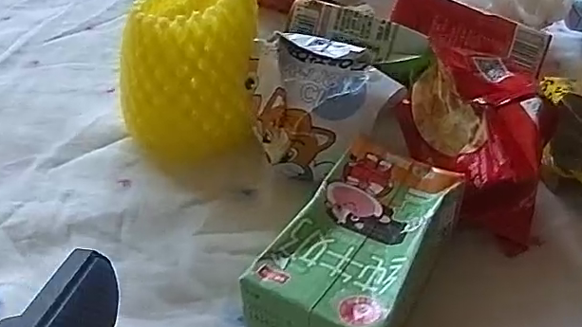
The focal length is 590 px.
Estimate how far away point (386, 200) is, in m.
0.212
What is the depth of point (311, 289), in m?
0.170
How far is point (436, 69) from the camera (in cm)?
25.2
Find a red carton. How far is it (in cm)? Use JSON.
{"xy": [453, 25], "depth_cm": 30.8}
